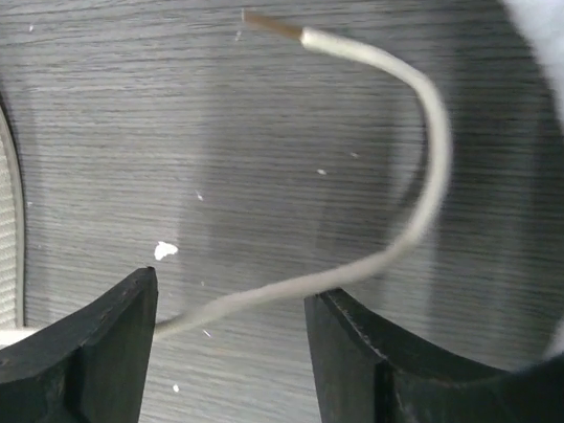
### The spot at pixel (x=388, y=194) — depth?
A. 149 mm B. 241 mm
A

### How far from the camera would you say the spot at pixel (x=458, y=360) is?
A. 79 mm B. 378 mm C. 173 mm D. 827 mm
A

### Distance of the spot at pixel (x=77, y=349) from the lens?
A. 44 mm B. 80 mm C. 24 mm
B

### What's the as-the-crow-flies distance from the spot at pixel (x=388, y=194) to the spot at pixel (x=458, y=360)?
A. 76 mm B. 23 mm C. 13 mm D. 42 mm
A

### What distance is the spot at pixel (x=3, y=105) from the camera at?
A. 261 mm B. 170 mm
B

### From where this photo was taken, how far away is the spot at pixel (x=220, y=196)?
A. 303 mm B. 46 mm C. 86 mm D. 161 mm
D

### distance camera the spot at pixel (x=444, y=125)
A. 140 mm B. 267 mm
A

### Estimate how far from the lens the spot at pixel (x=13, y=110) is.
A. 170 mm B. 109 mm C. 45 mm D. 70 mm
A

